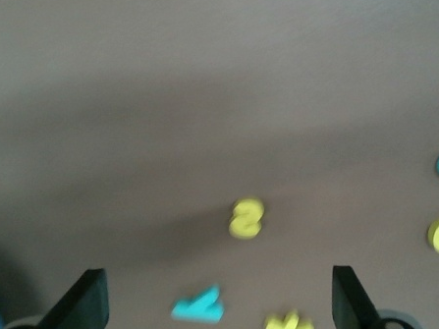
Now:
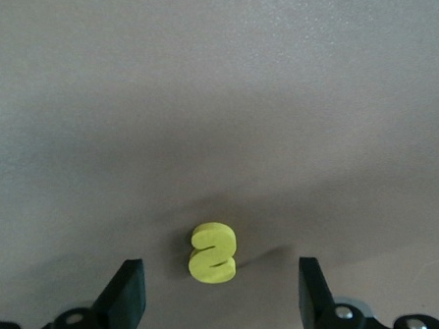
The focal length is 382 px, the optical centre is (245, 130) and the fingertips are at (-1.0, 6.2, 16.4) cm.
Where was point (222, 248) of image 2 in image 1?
[253, 213]
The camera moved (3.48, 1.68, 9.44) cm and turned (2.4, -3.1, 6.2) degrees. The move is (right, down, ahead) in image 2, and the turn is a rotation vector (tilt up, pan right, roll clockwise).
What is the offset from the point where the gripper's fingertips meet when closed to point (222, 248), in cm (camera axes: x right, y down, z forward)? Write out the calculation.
Same point in image 1: (253, 213)
Lens distortion: small
Without the rotation = (253, 213) rotated by (-2.4, 3.1, -6.2) degrees = (284, 228)
Shift in x = 284 − 222 = 62 px
Pixels from centre = 284 − 245 = 39 px
Depth = (focal length × move right − pixels from centre × move ahead) / shift = (382 × 3.48 − 39 × 9.44) / 62 = (1329.36 − 368.16) / 62 = 961.2 / 62 = 15.5 cm
Right of the camera = (x − centre x) × depth / focal length = (222 − 245) × 15.5 / 382 = -0.9 cm
Down from the camera = (y − centre y) × depth / focal length = (248 − 130) × 15.5 / 382 = 4.8 cm
Offset = (right, down, depth) − fingertips = (-0.9, 4.8, 15.5) − (-1.0, 6.2, 16.4) = (0.1, -1.4, -0.9) cm
Would closing now pinch that exact spot? maybe
